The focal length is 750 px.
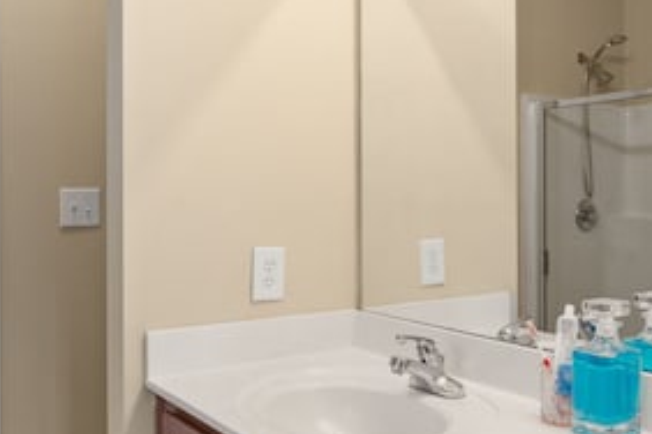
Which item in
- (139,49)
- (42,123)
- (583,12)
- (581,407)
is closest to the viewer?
(581,407)

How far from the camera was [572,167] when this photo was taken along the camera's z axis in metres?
1.37

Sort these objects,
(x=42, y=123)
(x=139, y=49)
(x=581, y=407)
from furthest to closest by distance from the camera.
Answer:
1. (x=42, y=123)
2. (x=139, y=49)
3. (x=581, y=407)

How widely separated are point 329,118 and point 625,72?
2.45 feet

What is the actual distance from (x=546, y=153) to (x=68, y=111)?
5.22 feet

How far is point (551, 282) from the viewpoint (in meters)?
1.39

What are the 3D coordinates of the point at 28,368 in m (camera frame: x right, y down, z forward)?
(-0.89, 0.46, 2.37)

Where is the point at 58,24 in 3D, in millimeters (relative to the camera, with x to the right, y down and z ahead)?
(-805, -590, 2394)

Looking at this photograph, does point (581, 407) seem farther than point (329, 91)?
No

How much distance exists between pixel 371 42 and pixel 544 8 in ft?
1.64

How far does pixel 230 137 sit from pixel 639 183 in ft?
2.80

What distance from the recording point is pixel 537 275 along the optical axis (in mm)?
1417

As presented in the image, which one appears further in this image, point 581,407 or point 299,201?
point 299,201

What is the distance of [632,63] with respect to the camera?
1221mm

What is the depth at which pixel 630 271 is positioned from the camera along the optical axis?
48.3 inches

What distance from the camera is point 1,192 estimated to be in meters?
2.31

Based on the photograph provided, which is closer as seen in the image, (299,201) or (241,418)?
(241,418)

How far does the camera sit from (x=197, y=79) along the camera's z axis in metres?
1.60

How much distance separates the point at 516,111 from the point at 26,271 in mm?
1602

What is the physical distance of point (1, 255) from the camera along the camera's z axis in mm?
2315

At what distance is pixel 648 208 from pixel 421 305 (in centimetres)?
60

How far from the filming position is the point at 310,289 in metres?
1.76

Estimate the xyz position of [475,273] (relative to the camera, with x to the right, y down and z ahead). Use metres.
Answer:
(0.32, 0.12, 1.56)
